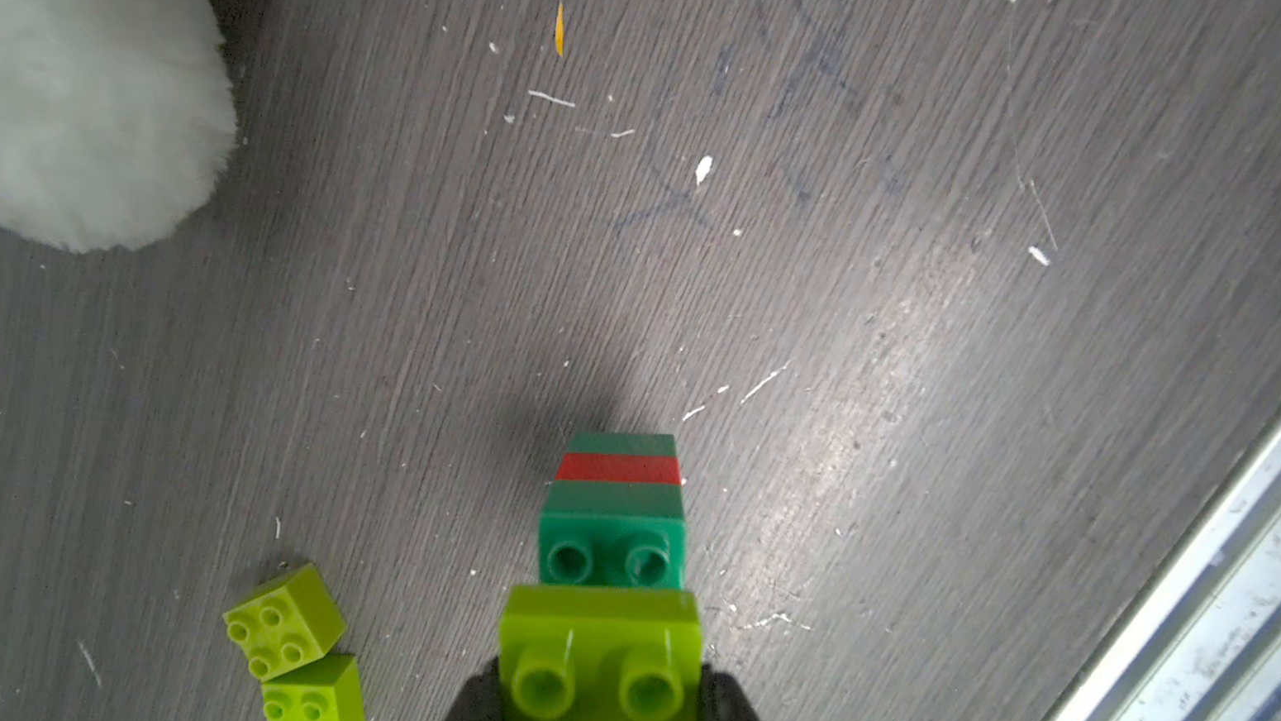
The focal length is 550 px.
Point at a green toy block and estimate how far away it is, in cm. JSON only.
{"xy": [286, 623], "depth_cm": 21.9}
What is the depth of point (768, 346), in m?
0.199
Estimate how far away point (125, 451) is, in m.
0.231
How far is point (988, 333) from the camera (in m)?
0.192
